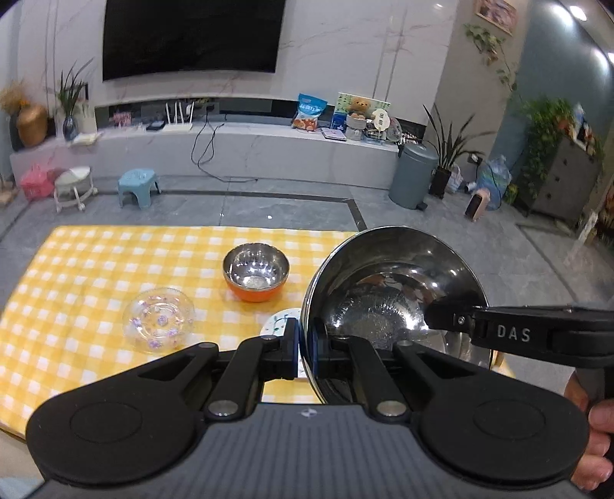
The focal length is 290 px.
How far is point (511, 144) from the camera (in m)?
2.00
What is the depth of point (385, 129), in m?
1.80
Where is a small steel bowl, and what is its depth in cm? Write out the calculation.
Pixel: (256, 271)
Edge pixels: (223, 272), (288, 272)
Apparent span = 288 − 223 = 65 px
Real span ≈ 12.2 cm
Depth = focal length × real span / apparent span = 290 × 12.2 / 65 = 54.4 cm
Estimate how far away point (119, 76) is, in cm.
128.3
